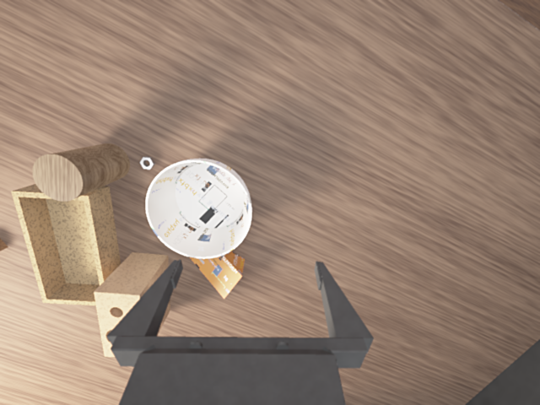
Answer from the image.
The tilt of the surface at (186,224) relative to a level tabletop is 69°.
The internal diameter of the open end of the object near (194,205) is 4.1 in.
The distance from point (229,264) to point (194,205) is 3.3 in.
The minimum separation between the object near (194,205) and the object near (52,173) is 1.8 in.
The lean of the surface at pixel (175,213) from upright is 21°.
